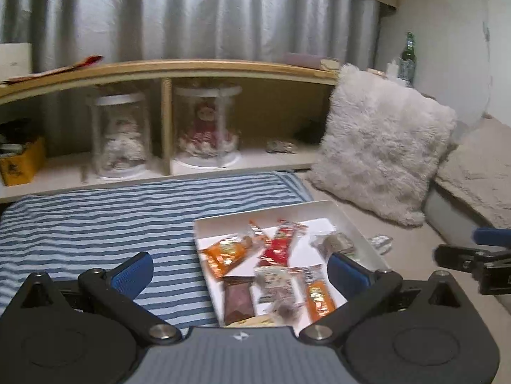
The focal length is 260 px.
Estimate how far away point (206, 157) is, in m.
0.726
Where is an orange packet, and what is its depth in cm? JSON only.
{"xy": [223, 253], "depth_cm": 45.8}
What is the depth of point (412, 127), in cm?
55.5
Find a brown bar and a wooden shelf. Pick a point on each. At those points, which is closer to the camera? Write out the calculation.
Brown bar: pixel (239, 301), depth ≈ 39.9 cm
Wooden shelf: pixel (170, 68), depth ≈ 53.2 cm
Depths: 39.9 < 53.2
Closer: brown bar
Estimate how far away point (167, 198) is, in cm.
60.3
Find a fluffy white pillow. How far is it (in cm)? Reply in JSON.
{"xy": [382, 146], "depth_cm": 58.5}
